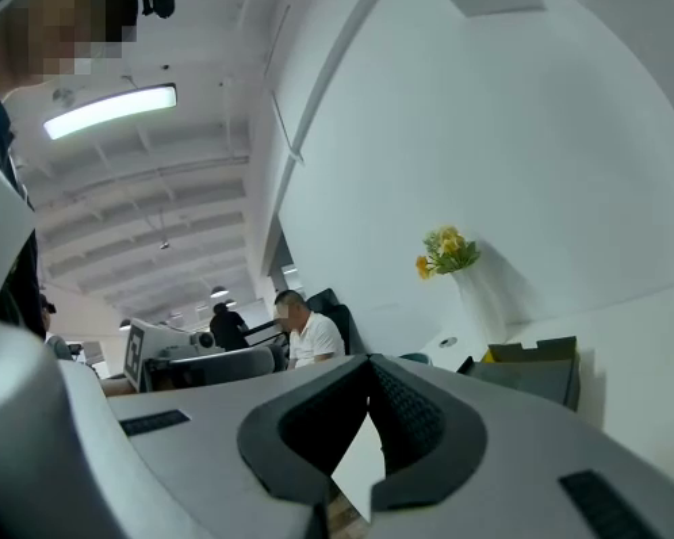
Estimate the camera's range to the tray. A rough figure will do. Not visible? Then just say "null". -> around 21 centimeters
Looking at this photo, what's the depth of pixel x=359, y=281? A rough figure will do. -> around 117 centimeters
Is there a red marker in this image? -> no
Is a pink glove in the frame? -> no
